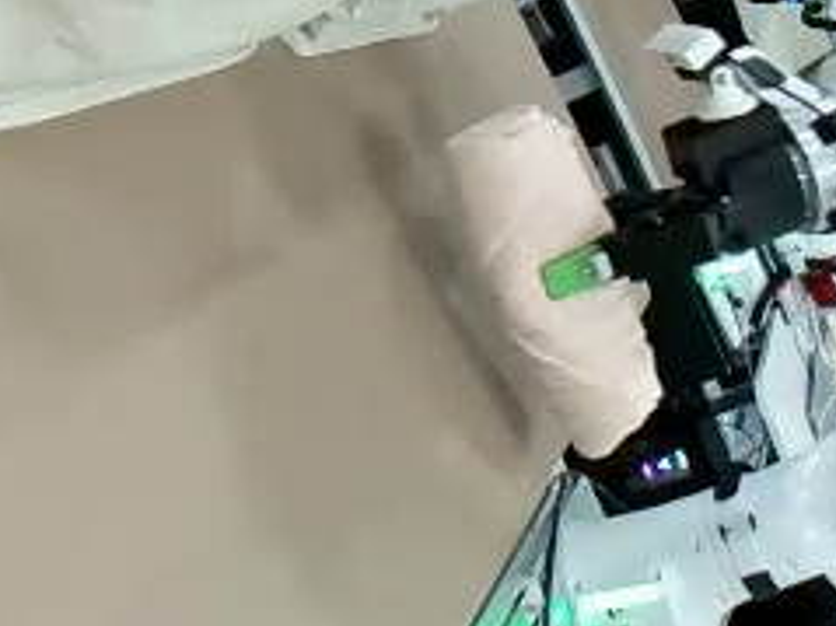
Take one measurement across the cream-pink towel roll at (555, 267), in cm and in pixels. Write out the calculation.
Real size ≈ 21.1 cm
Endpoints: (492, 121), (628, 432)
Size in the image = √((628 - 492)² + (432 - 121)²) = 339 px
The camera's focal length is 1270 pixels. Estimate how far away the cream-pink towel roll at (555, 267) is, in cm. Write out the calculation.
Depth = focal length · real size / size in the image = 1270 · 21.1 / 339 = 79.0 cm
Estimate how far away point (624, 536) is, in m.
1.160
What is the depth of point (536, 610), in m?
1.080
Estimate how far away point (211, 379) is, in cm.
53.0
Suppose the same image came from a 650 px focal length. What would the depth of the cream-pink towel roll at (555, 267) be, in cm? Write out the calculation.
Depth = focal length · real size / size in the image = 650 · 21.1 / 339 = 40.5 cm
